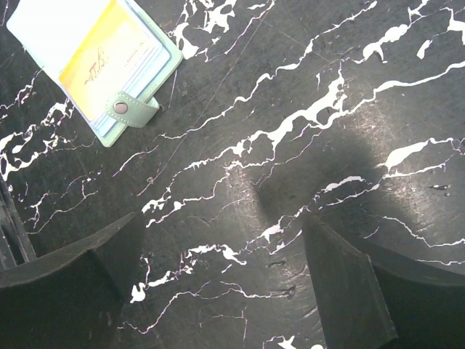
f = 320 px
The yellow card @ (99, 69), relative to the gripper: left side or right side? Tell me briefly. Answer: It's left for the yellow card @ (99, 69).
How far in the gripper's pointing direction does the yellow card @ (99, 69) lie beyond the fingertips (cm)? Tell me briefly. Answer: Close to 15.4 cm.
